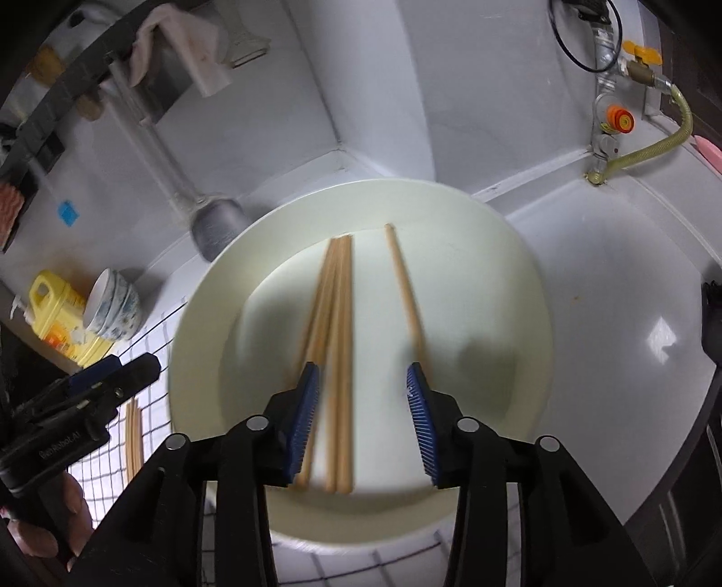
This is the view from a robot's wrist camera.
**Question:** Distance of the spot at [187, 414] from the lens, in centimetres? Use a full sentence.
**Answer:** Looking through the camera, the spot at [187, 414] is about 17.4 centimetres away.

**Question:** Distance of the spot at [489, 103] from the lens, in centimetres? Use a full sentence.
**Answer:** Looking through the camera, the spot at [489, 103] is about 17.9 centimetres away.

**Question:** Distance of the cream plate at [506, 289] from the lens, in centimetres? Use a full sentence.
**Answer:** Looking through the camera, the cream plate at [506, 289] is about 19.3 centimetres away.

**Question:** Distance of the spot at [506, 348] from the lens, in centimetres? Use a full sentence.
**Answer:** Looking through the camera, the spot at [506, 348] is about 18.0 centimetres away.

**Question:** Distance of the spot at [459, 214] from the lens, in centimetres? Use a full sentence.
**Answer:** Looking through the camera, the spot at [459, 214] is about 21.3 centimetres away.

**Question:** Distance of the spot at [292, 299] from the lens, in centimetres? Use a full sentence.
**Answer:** Looking through the camera, the spot at [292, 299] is about 26.2 centimetres away.

